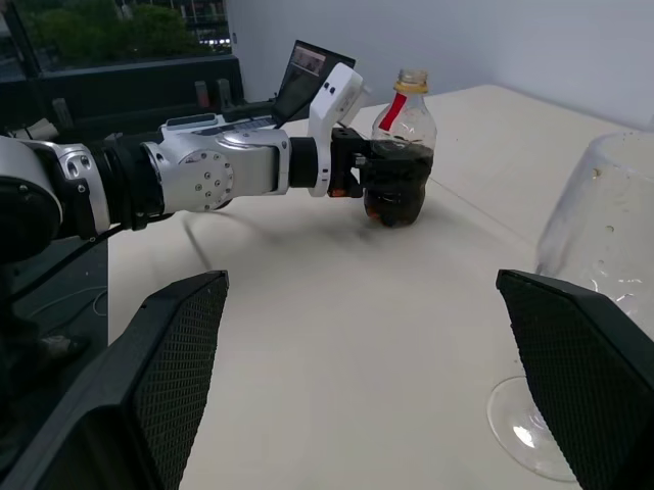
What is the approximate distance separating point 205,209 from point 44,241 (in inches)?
4.70

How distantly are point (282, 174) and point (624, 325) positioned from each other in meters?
0.313

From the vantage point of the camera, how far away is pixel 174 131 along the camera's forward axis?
1.069 ft

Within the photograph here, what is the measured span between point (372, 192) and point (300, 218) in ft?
0.313

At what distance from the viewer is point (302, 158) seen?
0.362 meters

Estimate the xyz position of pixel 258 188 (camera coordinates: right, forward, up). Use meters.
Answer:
(-0.055, 0.359, 0.048)

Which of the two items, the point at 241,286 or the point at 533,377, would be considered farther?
the point at 241,286

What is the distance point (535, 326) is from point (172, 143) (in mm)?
296

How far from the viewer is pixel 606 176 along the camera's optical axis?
5.39 inches

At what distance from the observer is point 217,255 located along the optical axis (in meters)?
0.409

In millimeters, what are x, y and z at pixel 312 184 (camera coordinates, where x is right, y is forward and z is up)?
(-8, 376, 54)

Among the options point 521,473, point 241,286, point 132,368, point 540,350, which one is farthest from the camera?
point 241,286

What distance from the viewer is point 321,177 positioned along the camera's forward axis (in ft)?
1.211

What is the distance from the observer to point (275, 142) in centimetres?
34.6

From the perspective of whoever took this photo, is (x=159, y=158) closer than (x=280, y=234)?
Yes

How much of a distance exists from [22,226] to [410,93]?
12.93 inches

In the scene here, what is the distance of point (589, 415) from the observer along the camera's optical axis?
0.069 meters

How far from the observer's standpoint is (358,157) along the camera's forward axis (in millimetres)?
377

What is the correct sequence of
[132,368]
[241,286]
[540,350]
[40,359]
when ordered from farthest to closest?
1. [40,359]
2. [241,286]
3. [540,350]
4. [132,368]

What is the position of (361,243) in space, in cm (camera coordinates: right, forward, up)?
(4.2, 41.7, -0.1)

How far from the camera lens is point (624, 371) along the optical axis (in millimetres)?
61

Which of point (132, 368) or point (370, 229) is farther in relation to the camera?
point (370, 229)

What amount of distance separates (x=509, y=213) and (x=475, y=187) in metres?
0.064
